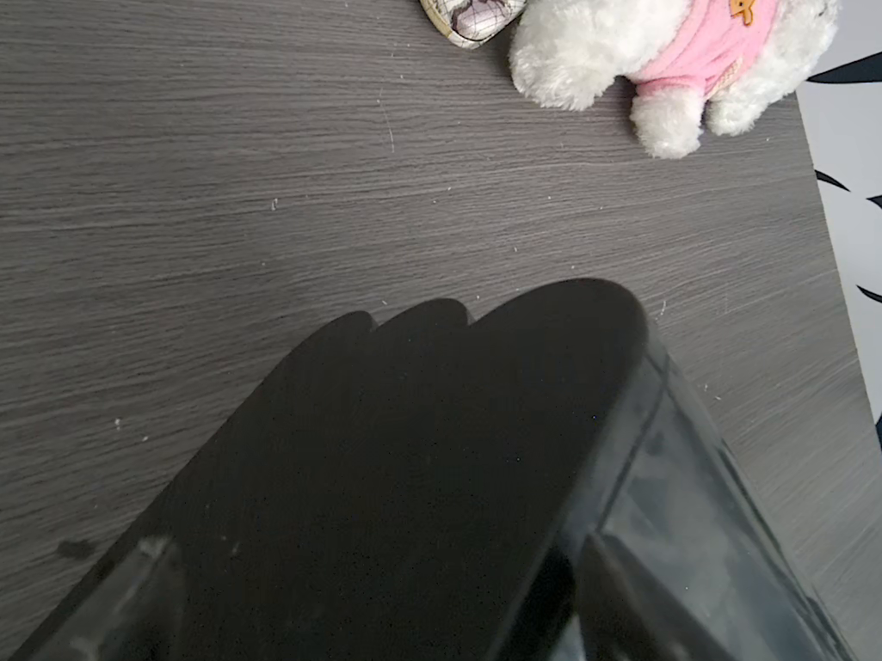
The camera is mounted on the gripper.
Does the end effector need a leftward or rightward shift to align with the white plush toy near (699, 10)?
right
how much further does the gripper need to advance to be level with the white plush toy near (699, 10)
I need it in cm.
35.2 centimeters
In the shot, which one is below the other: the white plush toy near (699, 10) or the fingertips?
the fingertips
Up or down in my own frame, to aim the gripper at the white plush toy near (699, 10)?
up
